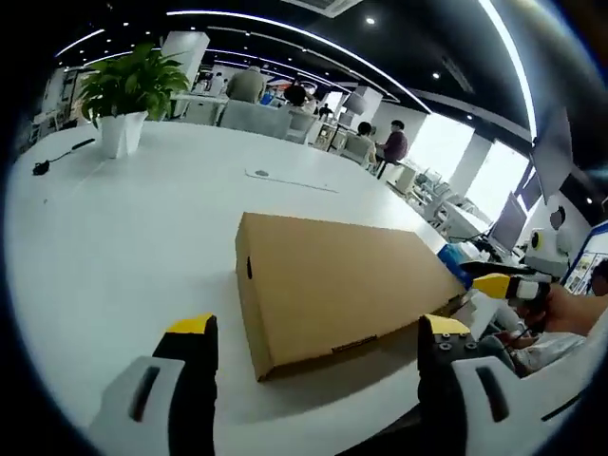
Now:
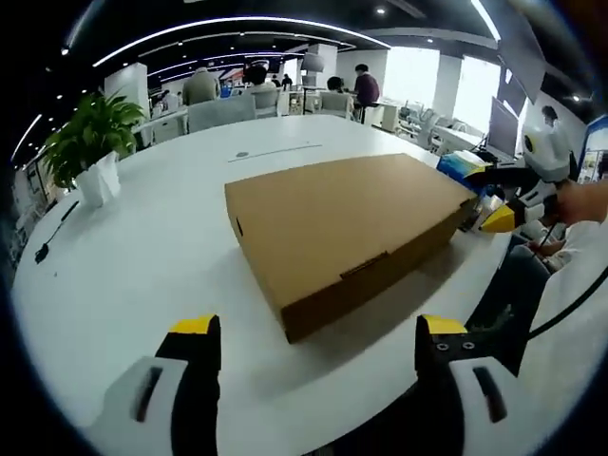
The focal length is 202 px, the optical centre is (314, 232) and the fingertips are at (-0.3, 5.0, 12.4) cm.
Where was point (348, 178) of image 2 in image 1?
[358, 246]
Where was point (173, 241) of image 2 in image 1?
[171, 237]
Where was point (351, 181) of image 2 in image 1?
[360, 252]
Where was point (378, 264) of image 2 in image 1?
[366, 344]
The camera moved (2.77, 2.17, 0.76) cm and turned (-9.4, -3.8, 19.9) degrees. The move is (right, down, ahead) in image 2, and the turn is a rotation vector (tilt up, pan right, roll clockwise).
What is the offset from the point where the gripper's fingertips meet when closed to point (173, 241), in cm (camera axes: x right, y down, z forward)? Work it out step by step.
Same point in image 1: (171, 237)
Lens distortion: too large to triangulate
Depth by eye ≈ 25.8 cm
Right of the camera ≈ -22.1 cm
Down from the camera ≈ 1.4 cm
Offset = (right, down, depth) - fingertips = (-22.1, 1.4, 25.8) - (-0.3, 5.0, 12.4) = (-21.8, -3.6, 13.4) cm
Between the fingers? no
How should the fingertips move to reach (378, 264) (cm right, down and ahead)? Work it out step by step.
Same point in image 1: (366, 344)
Lens distortion: too large to triangulate
Depth by eye ≈ 13.9 cm
Right of the camera ≈ 4.6 cm
Down from the camera ≈ 2.3 cm
Offset = (right, down, depth) - fingertips = (4.6, 2.3, 13.9) - (-0.3, 5.0, 12.4) = (4.9, -2.7, 1.5) cm
Between the fingers? no
